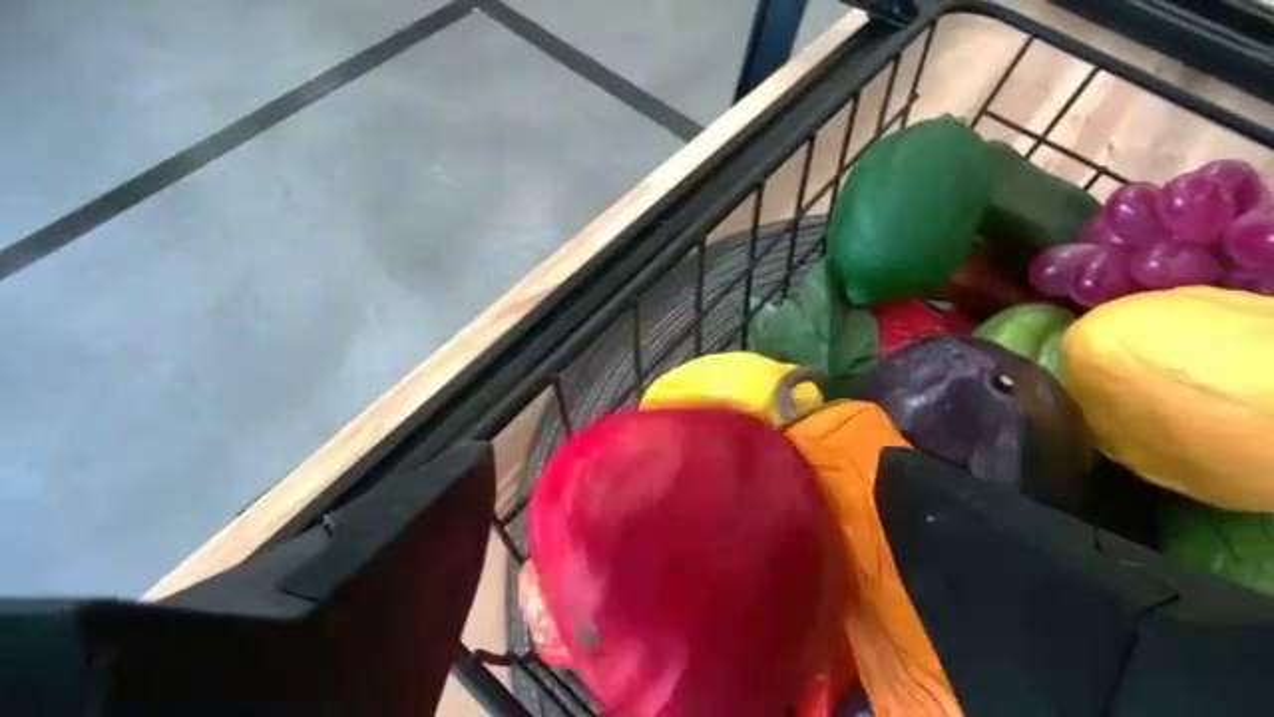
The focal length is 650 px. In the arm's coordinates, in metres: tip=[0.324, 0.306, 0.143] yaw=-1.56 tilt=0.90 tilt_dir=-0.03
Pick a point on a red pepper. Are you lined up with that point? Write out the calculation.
Red pepper: at (687, 564)
Spot straight below the gripper: (695, 491)
Offset right in the image ≈ -0.002 m
Offset up in the image ≈ -0.013 m
Image right, in the arm's axes = (cos(yaw), sin(yaw)) = (cos(-1.56), sin(-1.56)) = (0.011, -1.000)
Image up, in the arm's axes = (-sin(yaw), cos(yaw)) = (1.000, 0.011)
Move = offset right · image right + offset up · image up = -0.002 · (0.011, -1.000) + (-0.013) · (1.000, 0.011) = (-0.013, 0.002) m
Goal = tip + move = (0.324, 0.306) + (-0.013, 0.002) = (0.311, 0.308) m
Length of the move = √((-0.013)² + 0.002²) = 0.013 m
Lined up (within 0.02 m)? 0.013 < 0.02, so yes
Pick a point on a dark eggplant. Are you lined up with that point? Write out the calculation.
Dark eggplant: at (976, 401)
Spot straight below the gripper: (695, 491)
Offset right in the image ≈ 0.081 m
Offset up in the image ≈ 0.039 m
Image right, in the arm's axes = (cos(yaw), sin(yaw)) = (cos(-1.56), sin(-1.56)) = (0.011, -1.000)
Image up, in the arm's axes = (-sin(yaw), cos(yaw)) = (1.000, 0.011)
Move = offset right · image right + offset up · image up = 0.081 · (0.011, -1.000) + 0.039 · (1.000, 0.011) = (0.040, -0.081) m
Goal = tip + move = (0.324, 0.306) + (0.040, -0.081) = (0.364, 0.225) m
Length of the move = √(0.040² + (-0.081)²) = 0.090 m
Lined up (within 0.02 m)? 0.090 ≥ 0.02, so no
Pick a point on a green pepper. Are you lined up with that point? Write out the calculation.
Green pepper: at (914, 200)
Spot straight below the gripper: (695, 491)
Offset right in the image ≈ 0.085 m
Offset up in the image ≈ 0.121 m
Image right, in the arm's axes = (cos(yaw), sin(yaw)) = (cos(-1.56), sin(-1.56)) = (0.011, -1.000)
Image up, in the arm's axes = (-sin(yaw), cos(yaw)) = (1.000, 0.011)
Move = offset right · image right + offset up · image up = 0.085 · (0.011, -1.000) + 0.121 · (1.000, 0.011) = (0.122, -0.084) m
Goal = tip + move = (0.324, 0.306) + (0.122, -0.084) = (0.446, 0.222) m
Length of the move = √(0.122² + (-0.084)²) = 0.148 m
Lined up (within 0.02 m)? 0.148 ≥ 0.02, so no
